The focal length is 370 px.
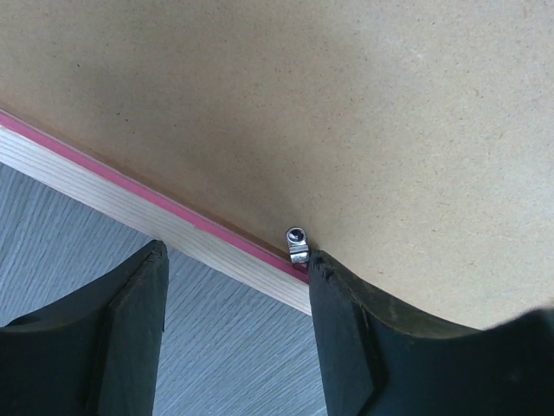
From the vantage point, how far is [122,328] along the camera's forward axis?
82 millimetres

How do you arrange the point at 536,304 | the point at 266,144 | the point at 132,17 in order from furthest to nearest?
1. the point at 536,304
2. the point at 266,144
3. the point at 132,17

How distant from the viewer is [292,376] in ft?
0.708

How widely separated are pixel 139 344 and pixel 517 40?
135 millimetres

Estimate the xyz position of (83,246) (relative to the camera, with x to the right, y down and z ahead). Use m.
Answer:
(-0.089, 0.018, 0.164)

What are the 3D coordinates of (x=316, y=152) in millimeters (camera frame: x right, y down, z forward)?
(13, -19, 130)

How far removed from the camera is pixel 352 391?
0.291 feet

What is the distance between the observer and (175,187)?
0.448ft

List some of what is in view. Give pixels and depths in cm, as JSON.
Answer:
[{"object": "pale wood rail", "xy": [55, 147], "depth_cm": 12.2}, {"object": "small metal clip", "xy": [299, 245], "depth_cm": 14.8}]

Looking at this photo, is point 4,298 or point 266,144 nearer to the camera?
point 266,144

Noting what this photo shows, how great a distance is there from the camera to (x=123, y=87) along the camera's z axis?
11.6 centimetres

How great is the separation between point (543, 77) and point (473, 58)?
0.88 inches

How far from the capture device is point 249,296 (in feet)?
0.594

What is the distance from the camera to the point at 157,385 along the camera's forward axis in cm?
22.2

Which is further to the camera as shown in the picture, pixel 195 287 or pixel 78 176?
pixel 195 287

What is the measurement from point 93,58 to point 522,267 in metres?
0.177

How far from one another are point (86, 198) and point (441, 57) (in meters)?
0.124

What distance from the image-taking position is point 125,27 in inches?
4.23
